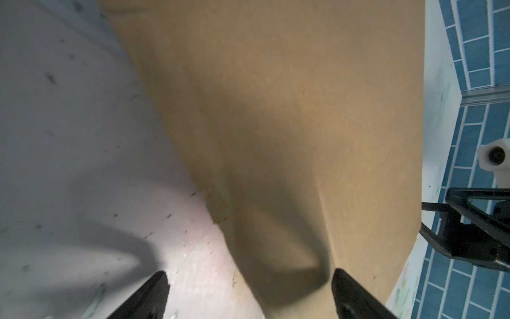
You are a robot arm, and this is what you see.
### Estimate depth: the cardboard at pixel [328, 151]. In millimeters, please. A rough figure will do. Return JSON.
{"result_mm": 92}

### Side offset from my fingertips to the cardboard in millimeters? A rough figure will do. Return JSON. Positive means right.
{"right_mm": 42}

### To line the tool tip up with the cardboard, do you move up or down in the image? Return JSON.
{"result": "up"}

